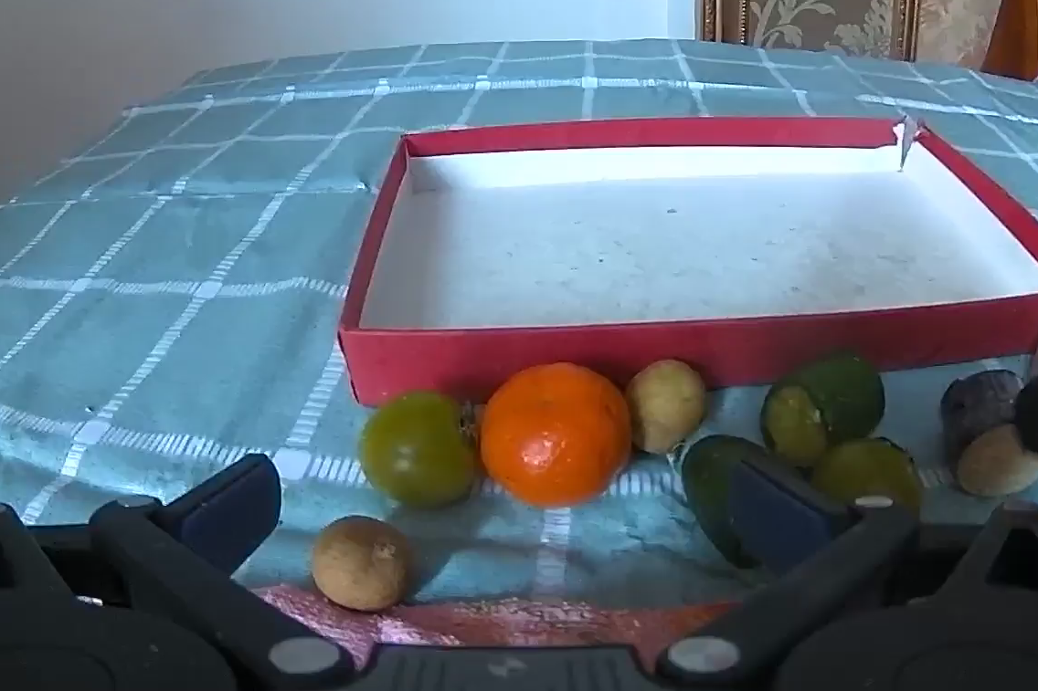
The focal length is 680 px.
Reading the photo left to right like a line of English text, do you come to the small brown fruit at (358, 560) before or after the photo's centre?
Before.
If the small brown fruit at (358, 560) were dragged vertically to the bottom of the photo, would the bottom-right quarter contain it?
No.
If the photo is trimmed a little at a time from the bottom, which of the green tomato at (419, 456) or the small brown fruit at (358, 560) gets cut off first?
The small brown fruit.
